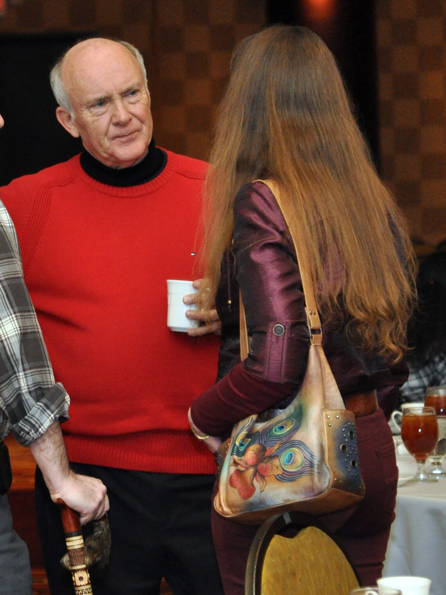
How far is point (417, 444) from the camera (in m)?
3.95
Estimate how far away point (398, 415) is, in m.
4.84
